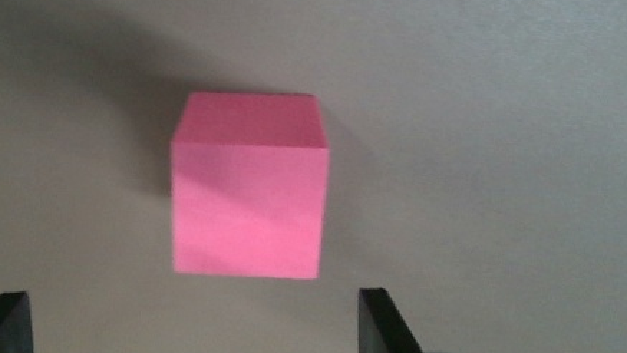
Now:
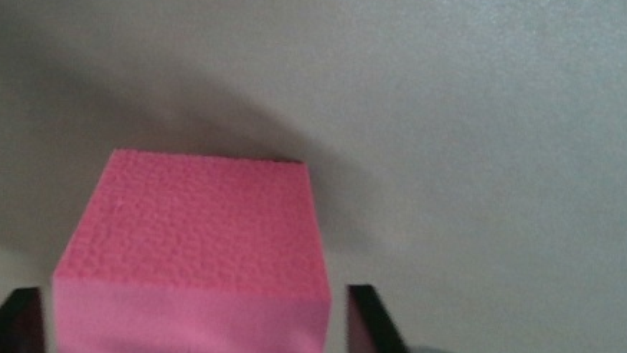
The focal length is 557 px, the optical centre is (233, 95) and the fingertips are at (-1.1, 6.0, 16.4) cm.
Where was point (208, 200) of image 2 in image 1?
[255, 112]
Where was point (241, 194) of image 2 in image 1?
[275, 109]
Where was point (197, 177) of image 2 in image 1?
[247, 102]
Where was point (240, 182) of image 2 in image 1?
[274, 104]
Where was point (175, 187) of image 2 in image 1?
[234, 107]
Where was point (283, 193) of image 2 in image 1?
[301, 108]
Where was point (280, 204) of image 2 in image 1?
[299, 116]
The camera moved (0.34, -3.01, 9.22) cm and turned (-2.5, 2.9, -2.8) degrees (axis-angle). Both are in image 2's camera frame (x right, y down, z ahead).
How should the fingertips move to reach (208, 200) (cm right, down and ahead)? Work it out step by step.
Same point in image 1: (255, 112)
Lens distortion: small
With the camera's turn undone = (255, 112) rotated by (2.5, -2.9, 2.8) degrees = (227, 88)
Shift in y = 88 - 200 = -112 px
Pixels from centre = 88 - 95 = -7 px
Depth = (focal length * move down - pixels from centre * move ahead) / shift = (557 * (-3.01) - (-7) * 9.22) / (-112) = (-1676.57 - (-64.54)) / (-112) = -1612.03 / (-112) = 14.4 cm
Right of the camera = (x - centre x) * depth / focal length = (208 - 233) * 14.4 / 557 = -0.6 cm
Down from the camera = (y - centre y) * depth / focal length = (200 - 95) * 14.4 / 557 = 2.7 cm
Offset = (right, down, depth) - fingertips = (-0.6, 2.7, 14.4) - (-1.1, 6.0, 16.4) = (0.5, -3.3, -2.0) cm
Between the fingers? no
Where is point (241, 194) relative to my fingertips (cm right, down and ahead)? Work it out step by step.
Same point in image 1: (275, 109)
Lens distortion: small
With the camera's turn undone = (275, 109) rotated by (2.5, -2.9, 2.8) degrees = (247, 86)
Shift in y = 86 - 194 = -108 px
Pixels from centre = 86 - 95 = -9 px
Depth = (focal length * move down - pixels from centre * move ahead) / shift = (557 * (-3.01) - (-9) * 9.22) / (-108) = (-1676.57 - (-82.98)) / (-108) = -1593.59 / (-108) = 14.8 cm
Right of the camera = (x - centre x) * depth / focal length = (241 - 233) * 14.8 / 557 = 0.2 cm
Down from the camera = (y - centre y) * depth / focal length = (194 - 95) * 14.8 / 557 = 2.6 cm
Offset = (right, down, depth) - fingertips = (0.2, 2.6, 14.8) - (-1.1, 6.0, 16.4) = (1.3, -3.4, -1.6) cm
Between the fingers? no
